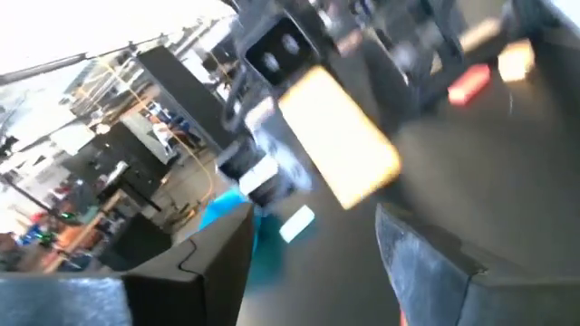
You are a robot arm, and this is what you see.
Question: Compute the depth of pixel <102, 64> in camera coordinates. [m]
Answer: The camera is 4.22 m from pixel <102, 64>.

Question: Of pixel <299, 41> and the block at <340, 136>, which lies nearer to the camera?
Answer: Pretty sure it's the block at <340, 136>.

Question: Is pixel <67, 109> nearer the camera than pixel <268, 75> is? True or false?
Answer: false

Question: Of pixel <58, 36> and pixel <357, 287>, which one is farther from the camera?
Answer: Probably pixel <58, 36>.

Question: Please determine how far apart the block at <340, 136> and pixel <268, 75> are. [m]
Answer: Straight line: 0.10 m.

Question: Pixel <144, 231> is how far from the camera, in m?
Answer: About 3.40 m.

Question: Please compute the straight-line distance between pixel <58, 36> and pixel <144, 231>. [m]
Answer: Best guess: 2.59 m.

